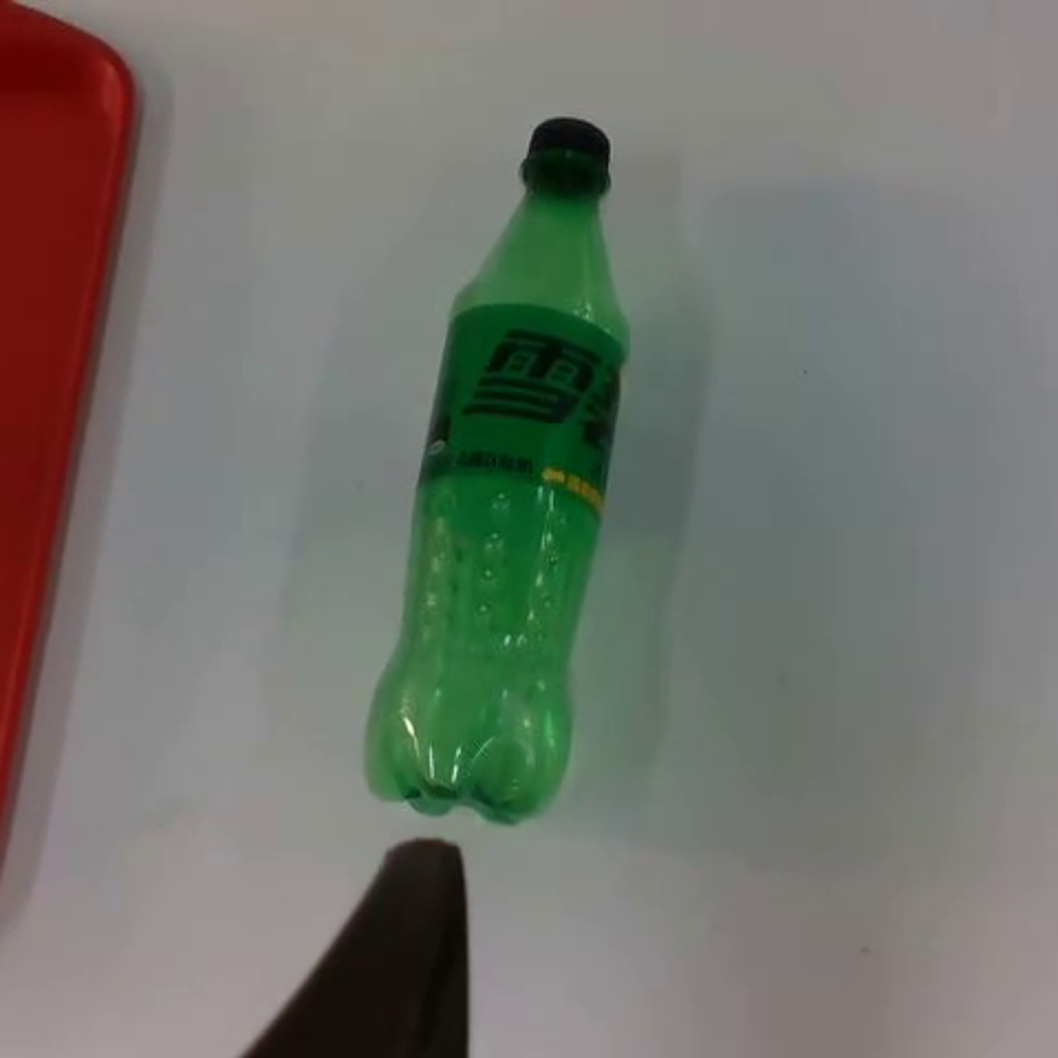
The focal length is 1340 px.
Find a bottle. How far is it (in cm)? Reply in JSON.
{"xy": [472, 710], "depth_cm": 39.4}
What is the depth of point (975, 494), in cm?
46.1
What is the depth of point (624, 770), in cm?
43.8
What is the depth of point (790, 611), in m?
0.45
